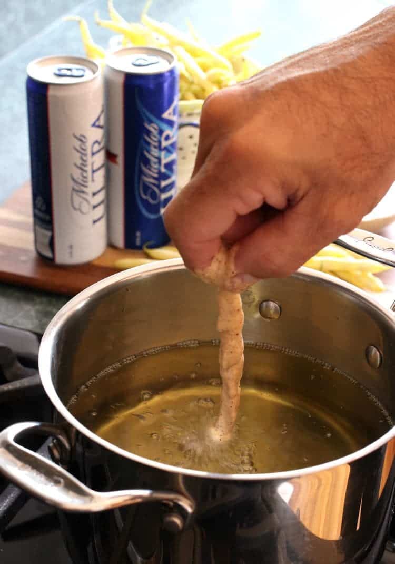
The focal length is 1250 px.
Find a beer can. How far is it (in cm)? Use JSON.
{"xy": [67, 158], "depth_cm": 94.3}
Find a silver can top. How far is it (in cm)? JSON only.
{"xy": [62, 70], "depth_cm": 93.3}
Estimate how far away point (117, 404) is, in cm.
81.5
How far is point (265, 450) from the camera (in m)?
0.771
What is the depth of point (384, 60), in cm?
64.9
